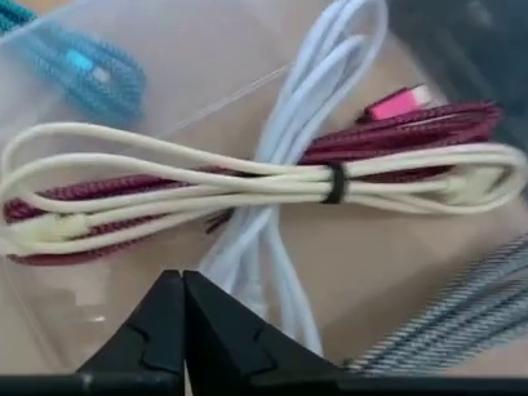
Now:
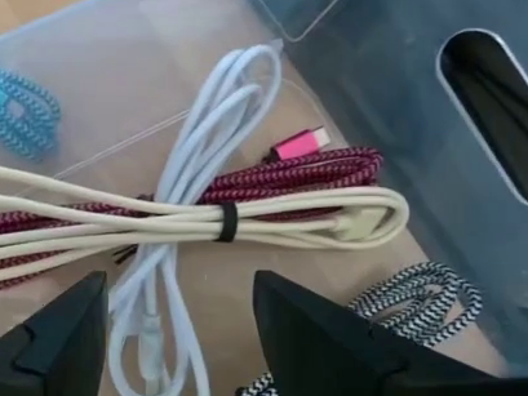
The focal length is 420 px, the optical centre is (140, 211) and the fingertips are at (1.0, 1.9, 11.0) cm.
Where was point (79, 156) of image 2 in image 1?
[162, 125]
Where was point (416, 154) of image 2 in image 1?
[524, 110]
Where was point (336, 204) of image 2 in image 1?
[451, 162]
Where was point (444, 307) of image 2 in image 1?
out of view
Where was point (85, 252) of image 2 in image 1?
[186, 216]
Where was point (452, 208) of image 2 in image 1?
out of view
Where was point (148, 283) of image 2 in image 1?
[252, 248]
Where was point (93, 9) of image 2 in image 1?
out of view
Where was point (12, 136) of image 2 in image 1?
[99, 102]
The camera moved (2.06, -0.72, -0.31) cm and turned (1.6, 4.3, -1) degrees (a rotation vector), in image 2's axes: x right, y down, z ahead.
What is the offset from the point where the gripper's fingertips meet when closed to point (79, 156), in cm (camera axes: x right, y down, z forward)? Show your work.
Same point in image 1: (162, 125)
Lens distortion: small
With the camera's turn undone = (162, 125) rotated by (-1.6, -4.3, 1) degrees = (132, 137)
Disparity in x = 132 - 79 = 53 px
Pixels from centre = 132 - 140 = -8 px
Depth = (focal length * move right - pixels from centre * move ahead) / disparity = (420 * 2.06 - (-8) * (-0.31)) / 53 = (865.2 - 2.48) / 53 = 862.72 / 53 = 16.3 cm
Right of the camera = (x - centre x) * depth / focal length = (79 - 140) * 16.3 / 420 = -2.4 cm
Down from the camera = (y - centre y) * depth / focal length = (156 - 211) * 16.3 / 420 = -2.1 cm
Offset = (right, down, depth) - fingertips = (-2.4, -2.1, 16.3) - (1.0, 1.9, 11.0) = (-3.4, -4.0, 5.3) cm
Would the fingertips close on that exact spot? no
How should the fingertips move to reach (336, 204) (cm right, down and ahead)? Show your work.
Same point in image 1: (451, 162)
Lens distortion: small
With the camera's turn undone = (451, 162) rotated by (-1.6, -4.3, 1) degrees = (405, 181)
Disparity in x = 405 - 336 = 69 px
Pixels from centre = 405 - 140 = 265 px
Depth = (focal length * move right - pixels from centre * move ahead) / disparity = (420 * 2.06 - 265 * (-0.31)) / 69 = (865.2 - (-82.15)) / 69 = 947.35 / 69 = 13.7 cm
Right of the camera = (x - centre x) * depth / focal length = (336 - 140) * 13.7 / 420 = 6.4 cm
Down from the camera = (y - centre y) * depth / focal length = (204 - 211) * 13.7 / 420 = -0.2 cm
Offset = (right, down, depth) - fingertips = (6.4, -0.2, 13.7) - (1.0, 1.9, 11.0) = (5.4, -2.1, 2.7) cm
Would the fingertips close on that exact spot? no
